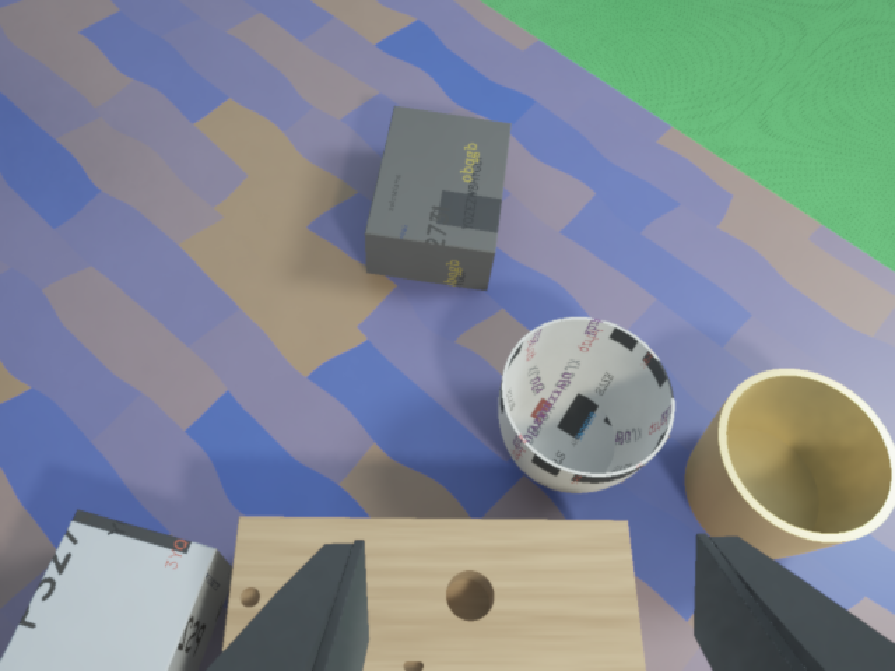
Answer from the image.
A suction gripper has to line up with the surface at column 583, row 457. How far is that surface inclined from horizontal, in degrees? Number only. 0
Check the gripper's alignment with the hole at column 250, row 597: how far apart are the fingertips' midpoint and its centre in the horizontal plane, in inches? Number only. 3.8
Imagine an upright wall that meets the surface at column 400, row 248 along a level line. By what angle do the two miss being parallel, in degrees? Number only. 0
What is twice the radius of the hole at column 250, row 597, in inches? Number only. 0.4
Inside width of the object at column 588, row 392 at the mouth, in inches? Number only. 3.6
